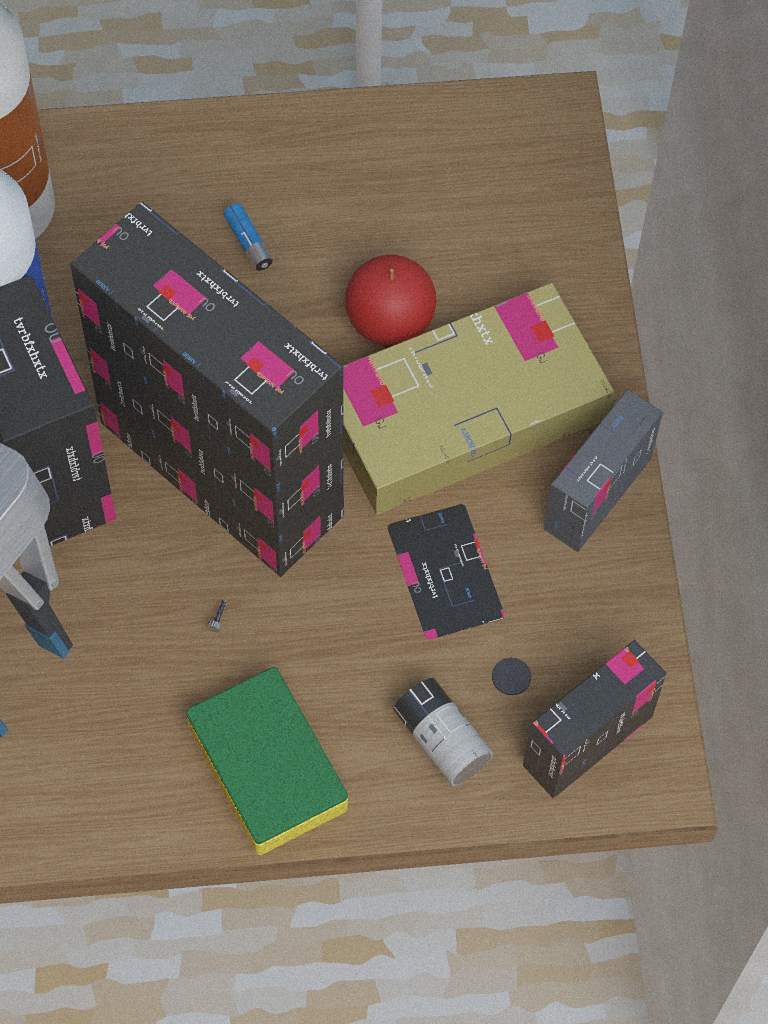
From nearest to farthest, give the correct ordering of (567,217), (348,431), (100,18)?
(348,431) → (567,217) → (100,18)

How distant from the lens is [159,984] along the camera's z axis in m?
2.30

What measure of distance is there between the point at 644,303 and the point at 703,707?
348 mm

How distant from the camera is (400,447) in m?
1.57

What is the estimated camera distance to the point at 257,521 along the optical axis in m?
1.53

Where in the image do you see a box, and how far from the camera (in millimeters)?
(469, 397), 1591 millimeters

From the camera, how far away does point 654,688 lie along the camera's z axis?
1.48 m

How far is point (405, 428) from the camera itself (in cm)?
158.0

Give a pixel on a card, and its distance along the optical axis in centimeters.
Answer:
[445, 571], 157.9 centimeters

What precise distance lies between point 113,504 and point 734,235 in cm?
45.0

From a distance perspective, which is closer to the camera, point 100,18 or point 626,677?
point 626,677

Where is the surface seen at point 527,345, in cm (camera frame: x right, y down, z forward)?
(9.5, -11.0, 160.8)

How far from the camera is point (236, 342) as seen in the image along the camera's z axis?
55.80 inches

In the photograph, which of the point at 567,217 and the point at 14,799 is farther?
the point at 567,217

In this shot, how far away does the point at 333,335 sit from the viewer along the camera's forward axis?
165.6cm

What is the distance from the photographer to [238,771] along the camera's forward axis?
4.885 feet

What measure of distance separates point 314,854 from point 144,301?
0.36m

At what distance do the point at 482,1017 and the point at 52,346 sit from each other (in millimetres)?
1049

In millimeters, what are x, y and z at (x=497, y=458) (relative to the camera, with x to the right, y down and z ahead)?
(75, -35, 1604)
